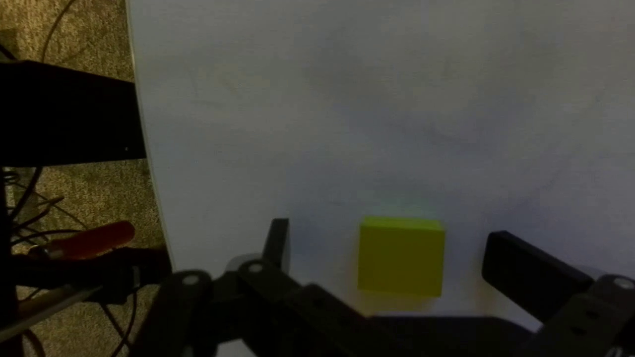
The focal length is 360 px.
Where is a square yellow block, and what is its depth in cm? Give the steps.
Location: (402, 242)
Edge pixels: (358, 253), (443, 258)
Span in pixels = sqrt((443 - 358)**2 + (258 - 253)**2) = 85 px
Real span ~ 3.3 cm
Depth = focal length * real span / span in pixels = 360 * 3.3 / 85 = 14.0 cm
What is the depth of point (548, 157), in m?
0.142
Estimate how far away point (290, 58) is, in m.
0.156
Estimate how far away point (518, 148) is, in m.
0.144
